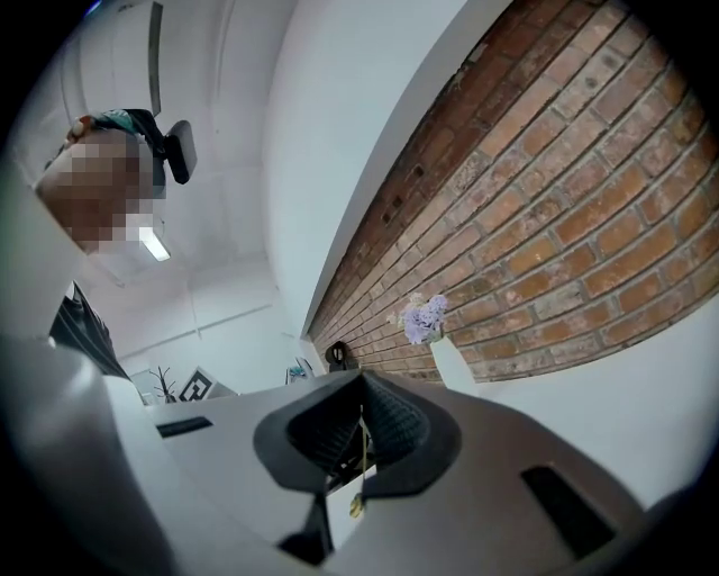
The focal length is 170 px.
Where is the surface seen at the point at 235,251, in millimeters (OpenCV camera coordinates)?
(-2168, -634, 2486)

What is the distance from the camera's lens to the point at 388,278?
678mm

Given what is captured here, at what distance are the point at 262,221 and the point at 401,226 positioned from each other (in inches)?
99.34

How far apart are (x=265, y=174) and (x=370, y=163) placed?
5.650 ft

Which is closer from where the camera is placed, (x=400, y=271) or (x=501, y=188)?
(x=501, y=188)

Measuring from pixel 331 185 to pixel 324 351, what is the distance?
1935mm

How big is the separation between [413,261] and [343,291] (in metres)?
0.601

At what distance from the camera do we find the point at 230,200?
1715 mm

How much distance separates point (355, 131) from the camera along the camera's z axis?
372 millimetres

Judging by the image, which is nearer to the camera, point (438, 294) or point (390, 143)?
point (390, 143)

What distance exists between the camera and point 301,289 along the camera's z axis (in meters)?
1.322

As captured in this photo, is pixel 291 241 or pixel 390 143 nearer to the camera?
pixel 390 143

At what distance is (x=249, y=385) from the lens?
194.0 centimetres

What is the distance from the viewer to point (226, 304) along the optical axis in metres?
2.358

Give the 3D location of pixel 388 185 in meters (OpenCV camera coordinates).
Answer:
(0.092, -0.356, 0.528)

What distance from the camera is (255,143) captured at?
4.242 ft

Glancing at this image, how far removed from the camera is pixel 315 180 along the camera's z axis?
0.632m
